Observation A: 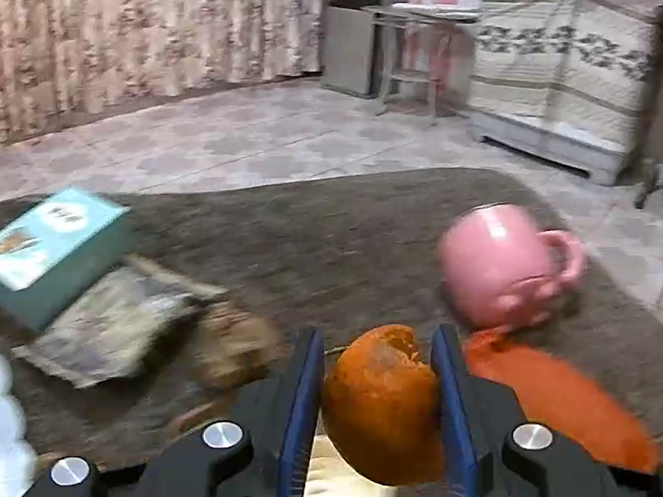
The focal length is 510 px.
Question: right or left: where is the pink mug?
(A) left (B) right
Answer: B

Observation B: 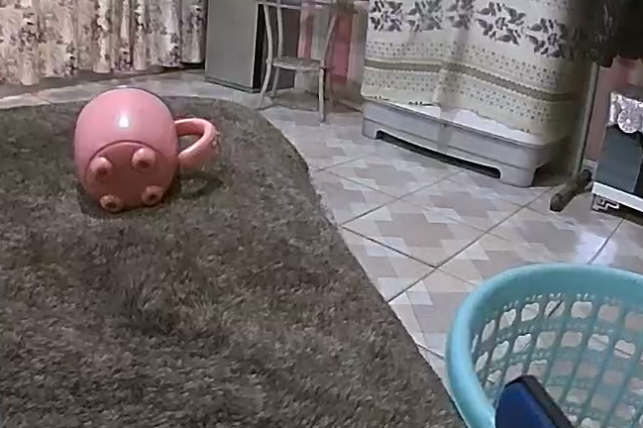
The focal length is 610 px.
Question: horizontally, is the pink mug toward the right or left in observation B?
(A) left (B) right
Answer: A

